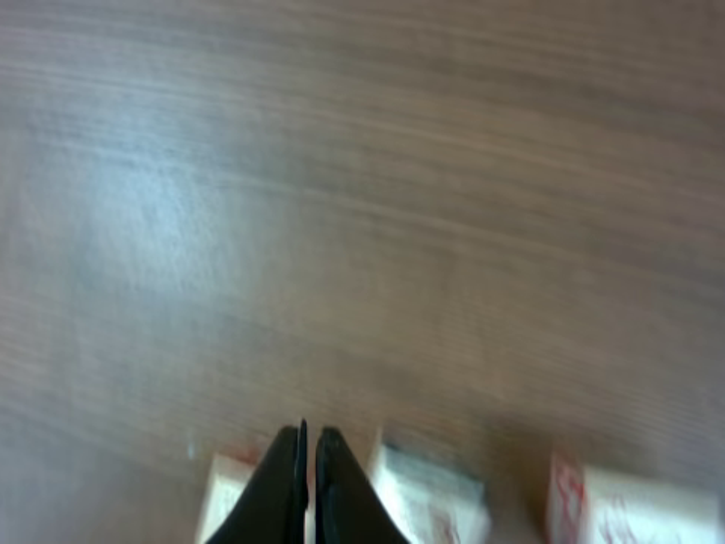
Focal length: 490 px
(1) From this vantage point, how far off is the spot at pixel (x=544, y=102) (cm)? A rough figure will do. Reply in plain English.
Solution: Along the camera's viewing axis, the spot at pixel (x=544, y=102) is 17 centimetres out.
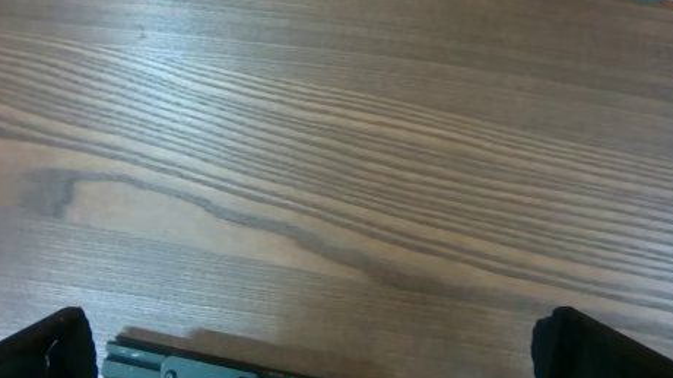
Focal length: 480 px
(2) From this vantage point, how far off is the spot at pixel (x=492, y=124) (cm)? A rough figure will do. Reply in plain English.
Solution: Along the camera's viewing axis, the spot at pixel (x=492, y=124) is 39 centimetres out.
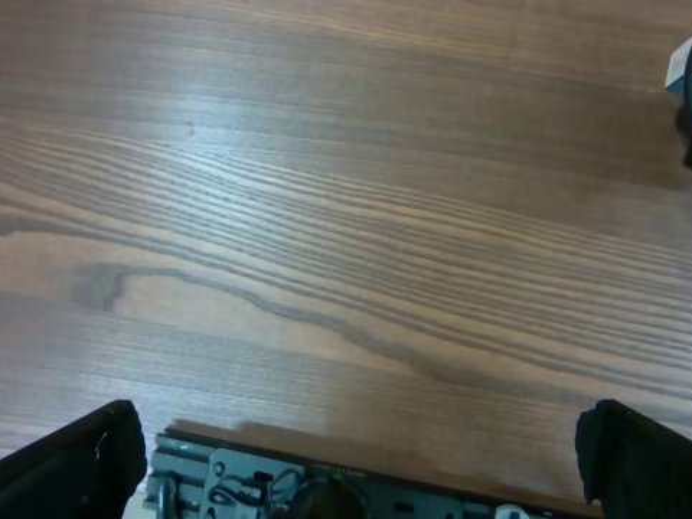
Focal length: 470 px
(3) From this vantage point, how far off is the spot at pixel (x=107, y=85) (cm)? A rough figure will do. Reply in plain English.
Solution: Along the camera's viewing axis, the spot at pixel (x=107, y=85) is 42 centimetres out.
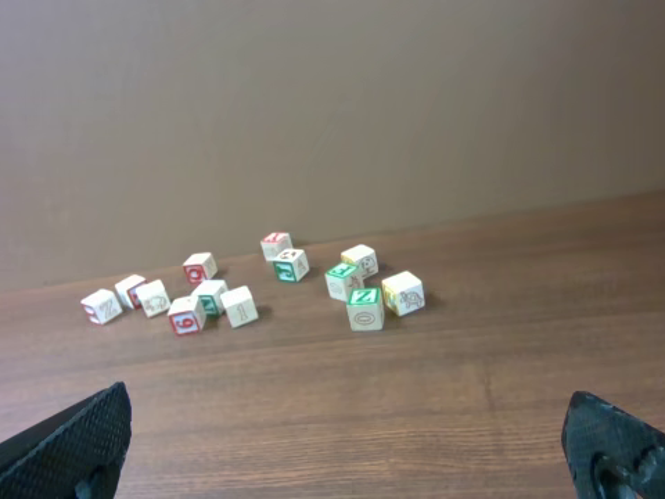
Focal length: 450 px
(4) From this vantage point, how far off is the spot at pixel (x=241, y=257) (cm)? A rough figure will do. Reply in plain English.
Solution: Along the camera's viewing axis, the spot at pixel (x=241, y=257) is 65 centimetres out.
